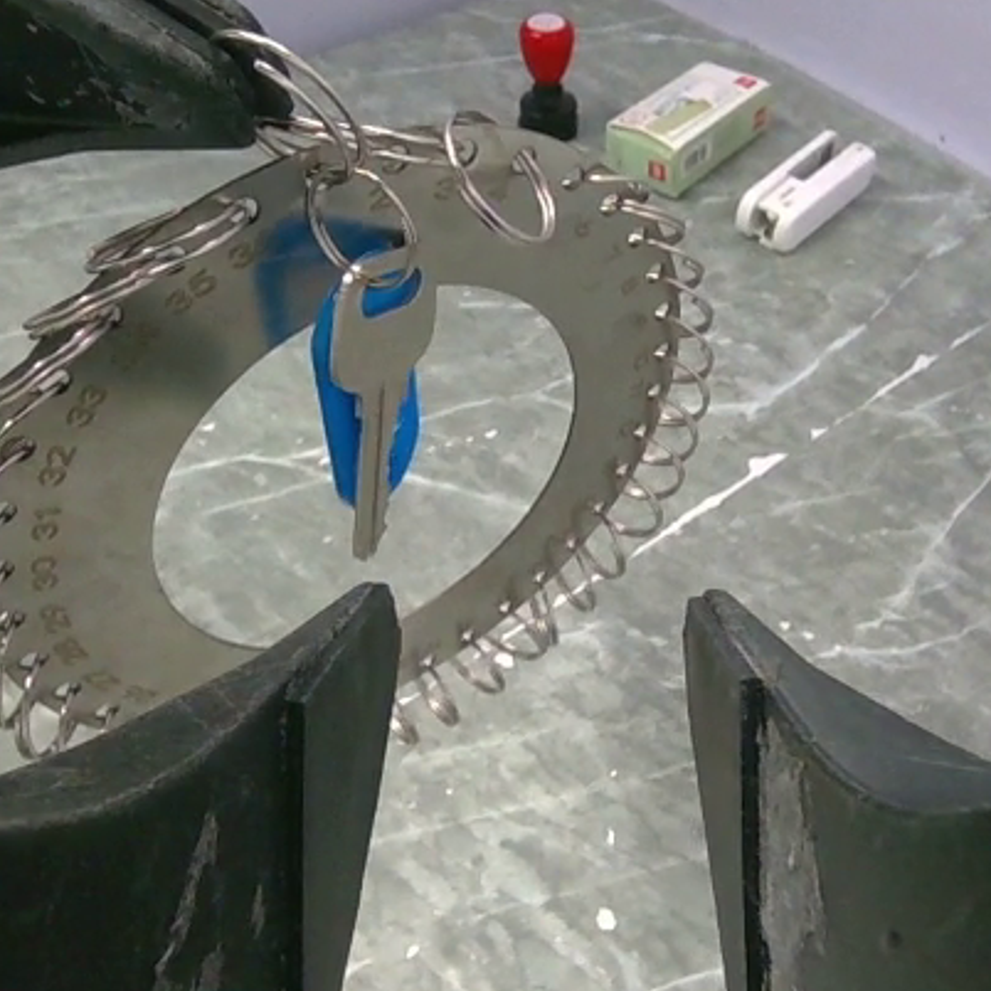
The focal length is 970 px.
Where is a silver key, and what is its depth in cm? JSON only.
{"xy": [375, 348], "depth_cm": 15.4}
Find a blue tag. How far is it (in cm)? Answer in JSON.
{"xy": [338, 407], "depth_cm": 15.7}
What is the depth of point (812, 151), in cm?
60.5
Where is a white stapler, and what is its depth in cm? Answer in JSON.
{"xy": [809, 188], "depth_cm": 58.1}
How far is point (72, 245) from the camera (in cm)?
59.1
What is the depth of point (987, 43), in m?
0.61
